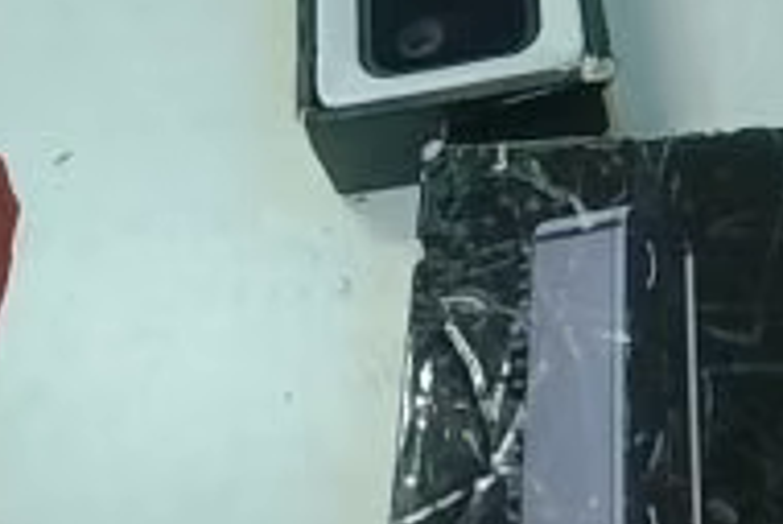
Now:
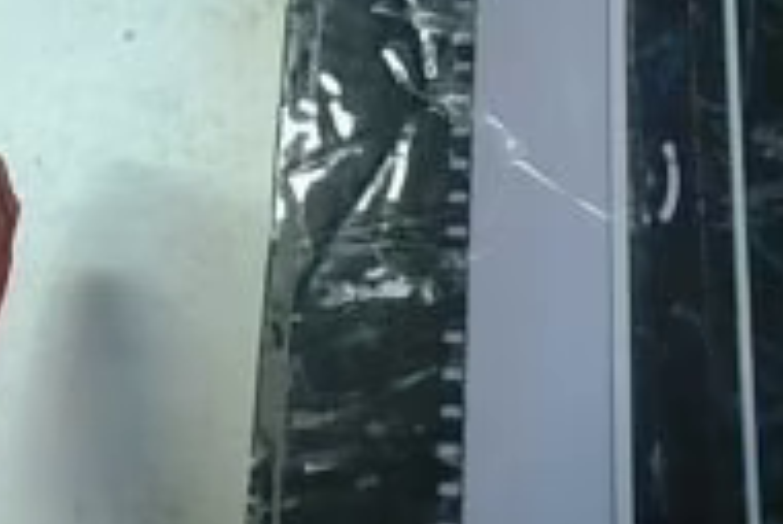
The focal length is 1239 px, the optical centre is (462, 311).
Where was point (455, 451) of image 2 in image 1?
out of view
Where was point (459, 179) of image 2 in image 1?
out of view
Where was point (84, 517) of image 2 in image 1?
out of view
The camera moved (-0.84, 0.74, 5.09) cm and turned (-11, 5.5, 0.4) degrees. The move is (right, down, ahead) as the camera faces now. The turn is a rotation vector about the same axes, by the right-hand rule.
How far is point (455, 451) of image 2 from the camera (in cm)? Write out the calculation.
Same point in image 1: out of view, so can't triangulate
Depth ≈ 9.1 cm
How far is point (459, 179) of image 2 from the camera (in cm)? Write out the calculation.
Same point in image 1: out of view, so can't triangulate
Depth ≈ 9.9 cm
